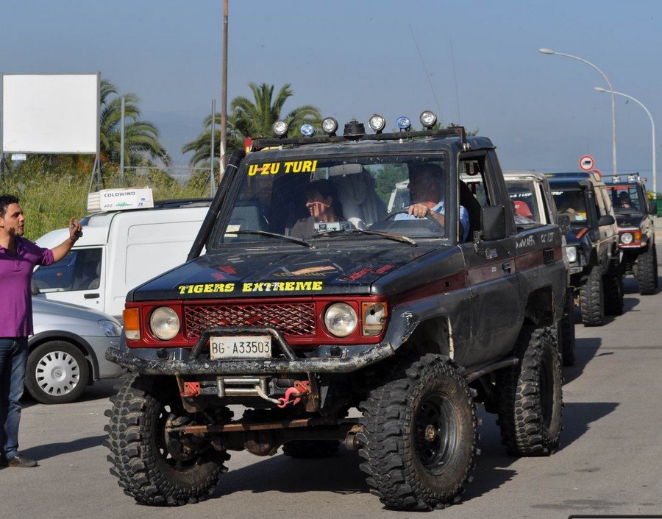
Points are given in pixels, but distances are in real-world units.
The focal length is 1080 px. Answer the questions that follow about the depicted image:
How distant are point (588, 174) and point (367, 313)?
12.4m

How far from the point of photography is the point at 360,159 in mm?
7117

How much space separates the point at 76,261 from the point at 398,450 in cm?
856

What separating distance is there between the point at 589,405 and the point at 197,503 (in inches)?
182

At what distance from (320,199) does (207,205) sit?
864 centimetres

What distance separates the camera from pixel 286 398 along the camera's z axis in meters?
5.62

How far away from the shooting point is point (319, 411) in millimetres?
5773

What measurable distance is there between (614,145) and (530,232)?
4089cm

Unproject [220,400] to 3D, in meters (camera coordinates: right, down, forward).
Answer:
(-0.61, 0.77, 5.93)

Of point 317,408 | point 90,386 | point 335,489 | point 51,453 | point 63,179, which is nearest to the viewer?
point 317,408

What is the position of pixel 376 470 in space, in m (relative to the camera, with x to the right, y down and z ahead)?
(0.24, 1.10, 5.67)

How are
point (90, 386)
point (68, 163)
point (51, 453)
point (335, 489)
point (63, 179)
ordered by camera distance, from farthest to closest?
point (68, 163), point (63, 179), point (90, 386), point (51, 453), point (335, 489)

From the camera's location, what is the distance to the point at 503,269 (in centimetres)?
722

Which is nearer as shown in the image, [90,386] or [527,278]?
[527,278]

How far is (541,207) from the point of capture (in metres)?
13.1

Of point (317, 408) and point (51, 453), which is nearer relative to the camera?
point (317, 408)

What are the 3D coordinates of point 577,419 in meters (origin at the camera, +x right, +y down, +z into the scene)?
(2.07, 1.35, 9.08)

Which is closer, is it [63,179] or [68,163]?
[63,179]

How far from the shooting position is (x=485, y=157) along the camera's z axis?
24.4ft

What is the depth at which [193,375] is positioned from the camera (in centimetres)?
577

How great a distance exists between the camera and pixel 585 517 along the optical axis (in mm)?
5676

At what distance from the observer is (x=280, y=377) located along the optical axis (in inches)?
222

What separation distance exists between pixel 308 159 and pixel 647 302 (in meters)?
14.4
